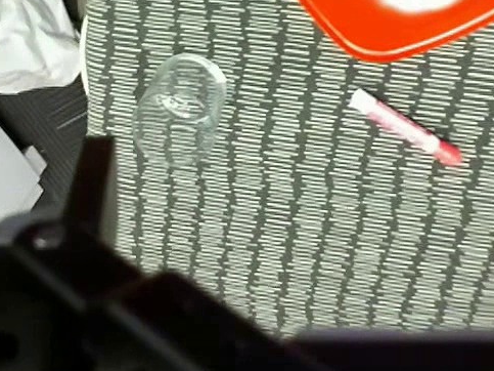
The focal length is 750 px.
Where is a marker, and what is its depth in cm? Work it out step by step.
Pixel: (405, 126)
Edges: (351, 96), (463, 166)
Size in pixels = √((463 − 351)² + (166 − 96)²) = 132 px
Physical size ≈ 13.6 cm
Depth = focal length × physical size / size in pixels = 750 × 13.6 / 132 = 77.3 cm
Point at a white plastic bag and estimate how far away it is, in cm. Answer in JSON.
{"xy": [6, 6], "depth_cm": 125.1}
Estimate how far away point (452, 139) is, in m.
0.74
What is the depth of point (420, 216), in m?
0.79
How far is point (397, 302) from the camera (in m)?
0.84
